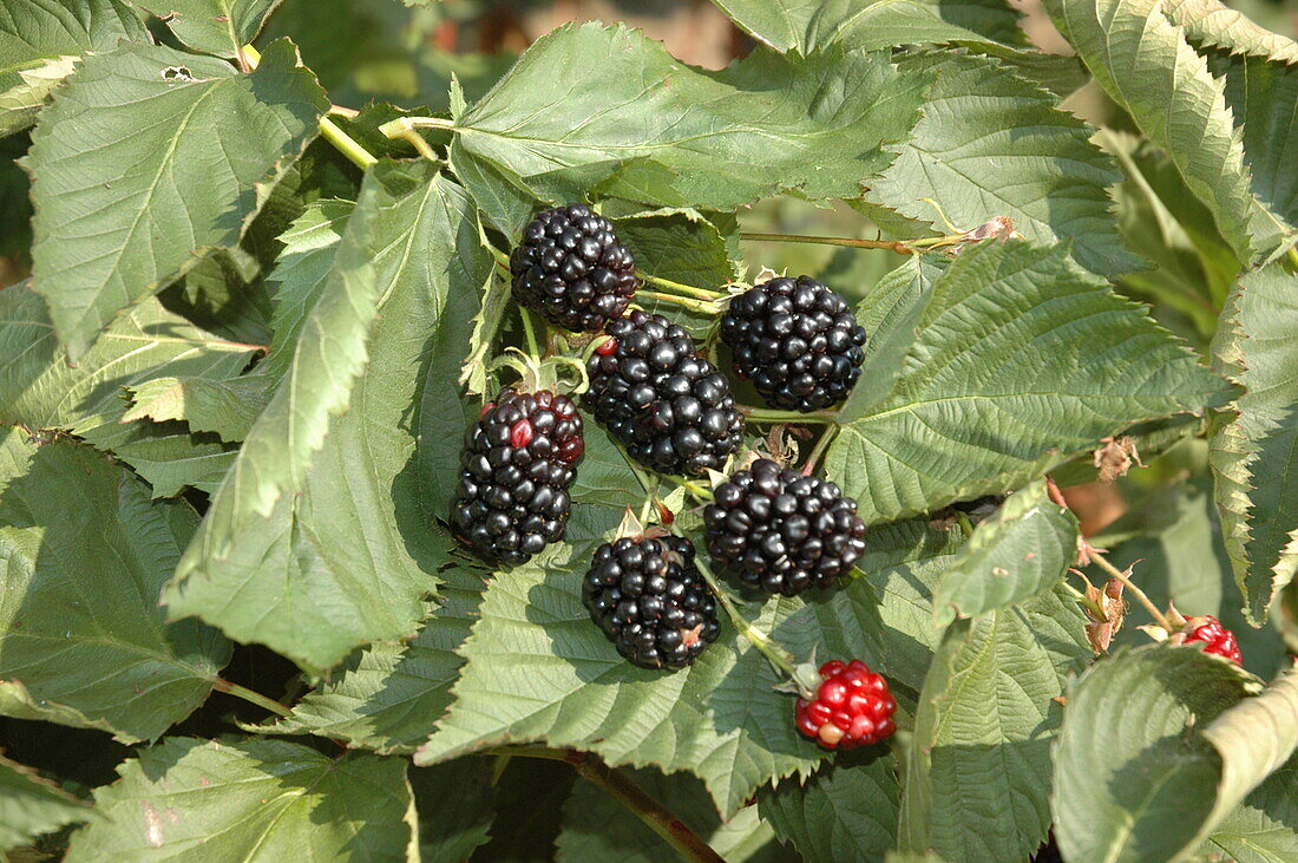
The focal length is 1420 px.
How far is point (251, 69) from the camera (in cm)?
23.1
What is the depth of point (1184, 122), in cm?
25.2
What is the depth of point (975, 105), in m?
0.260
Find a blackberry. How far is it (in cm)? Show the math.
Position in the image: (517, 475)
Edge pixels: (490, 562), (544, 390)
Apparent size = sqrt((544 - 490)^2 + (562 - 390)^2) = 180 px
Real size ≈ 2.6 cm
Distance from the camera = focal length * real size / apparent size = 1420 * 2.6 / 180 = 20.5 cm
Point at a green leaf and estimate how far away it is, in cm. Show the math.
Position in the image: (365, 455)
Edge pixels: (283, 653), (451, 182)
Apparent size = sqrt((451 - 283)^2 + (653 - 182)^2) = 500 px
Real size ≈ 7.5 cm
Distance from the camera = focal length * real size / apparent size = 1420 * 7.5 / 500 = 21.3 cm
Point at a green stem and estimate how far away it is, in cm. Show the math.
Position in the image: (622, 796)
Edge pixels: (487, 749), (721, 858)
Apparent size = sqrt((721 - 487)^2 + (858 - 749)^2) = 258 px
Real size ≈ 4.3 cm
Distance from the camera = focal length * real size / apparent size = 1420 * 4.3 / 258 = 23.7 cm
